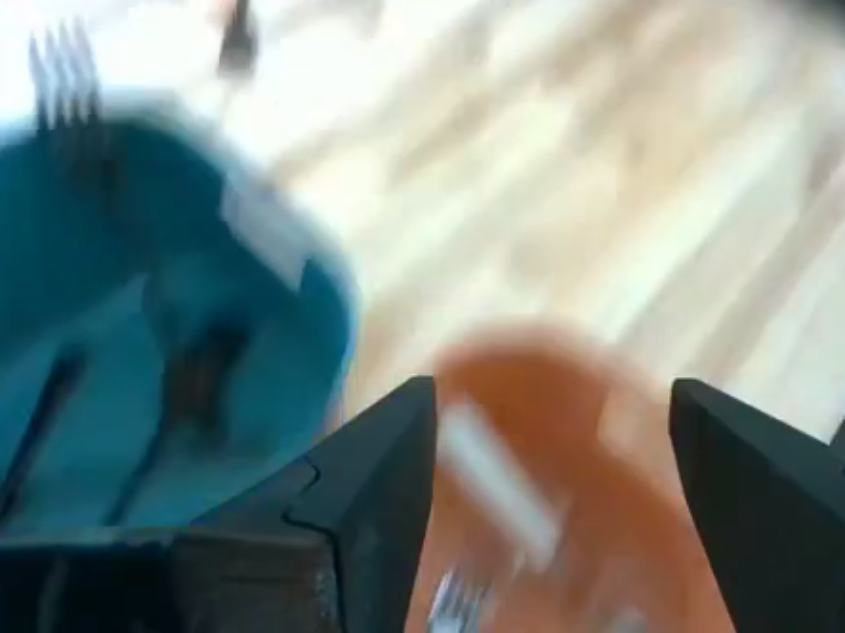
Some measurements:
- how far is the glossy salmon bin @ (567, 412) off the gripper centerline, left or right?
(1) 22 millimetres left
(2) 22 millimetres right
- 2
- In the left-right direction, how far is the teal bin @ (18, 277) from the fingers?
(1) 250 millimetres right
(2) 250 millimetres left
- 2
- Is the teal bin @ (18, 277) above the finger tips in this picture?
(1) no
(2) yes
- 2
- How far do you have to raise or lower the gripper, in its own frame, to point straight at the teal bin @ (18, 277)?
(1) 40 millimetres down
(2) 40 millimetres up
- 1
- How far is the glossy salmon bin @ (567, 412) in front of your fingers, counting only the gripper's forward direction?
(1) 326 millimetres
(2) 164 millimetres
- 2
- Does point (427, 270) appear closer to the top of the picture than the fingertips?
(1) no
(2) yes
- 2
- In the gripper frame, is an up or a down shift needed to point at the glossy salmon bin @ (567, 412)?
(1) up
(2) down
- 2
